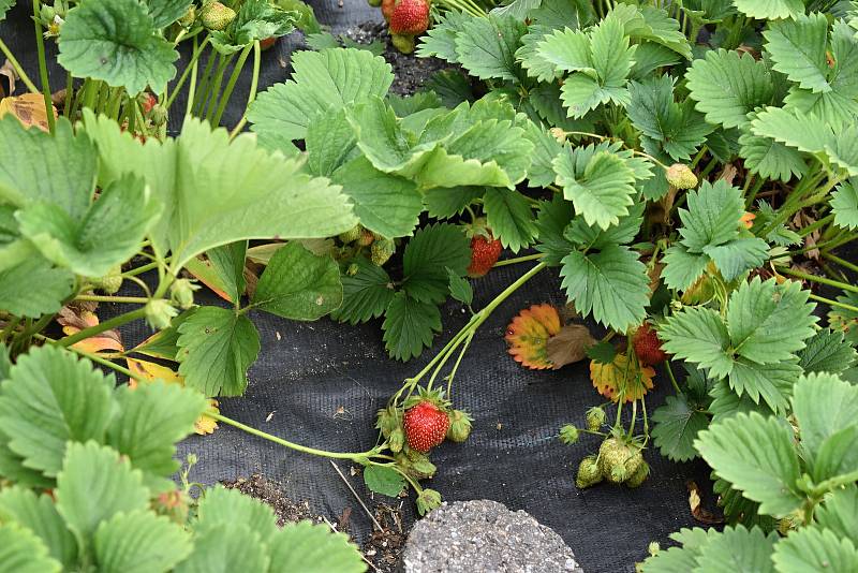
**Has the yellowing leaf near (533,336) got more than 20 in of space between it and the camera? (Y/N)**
Y.

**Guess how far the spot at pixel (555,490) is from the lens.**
About 34.4 in.

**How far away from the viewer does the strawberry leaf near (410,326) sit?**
Close to 35.3 in.

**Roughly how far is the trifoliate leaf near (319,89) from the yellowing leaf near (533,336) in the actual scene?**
The distance is about 8.7 in.

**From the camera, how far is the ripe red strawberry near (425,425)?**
Depth: 33.4 in.

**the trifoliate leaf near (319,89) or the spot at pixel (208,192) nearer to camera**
Going with the spot at pixel (208,192).

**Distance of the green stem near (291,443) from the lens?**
Somewhere near 32.7 in.

